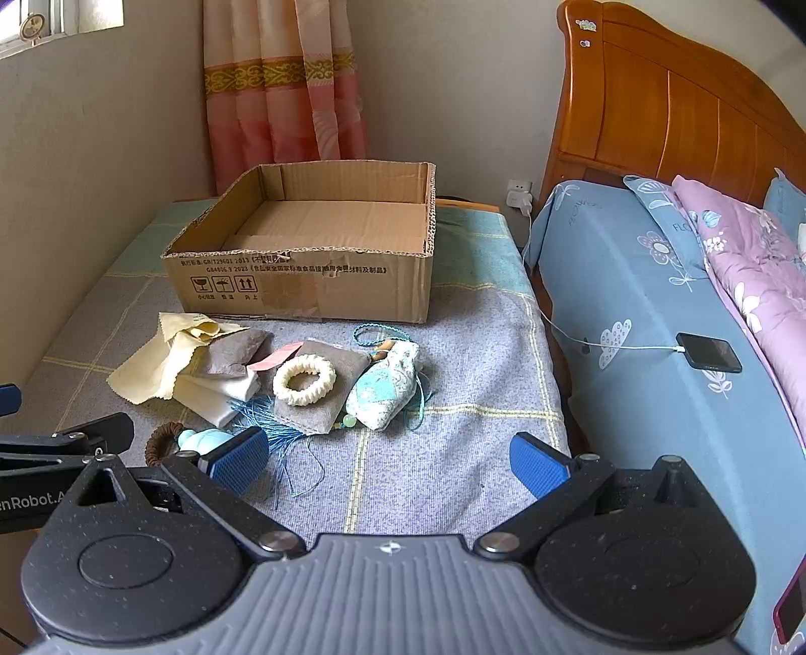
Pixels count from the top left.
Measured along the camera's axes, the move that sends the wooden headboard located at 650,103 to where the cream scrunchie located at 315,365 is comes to 32.7 inches to the left, 29.2 inches down and 18.2 inches back.
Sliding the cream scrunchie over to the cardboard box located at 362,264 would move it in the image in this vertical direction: up.
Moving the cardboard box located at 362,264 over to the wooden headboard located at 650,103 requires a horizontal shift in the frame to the right.
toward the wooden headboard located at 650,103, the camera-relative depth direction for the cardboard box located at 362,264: farther
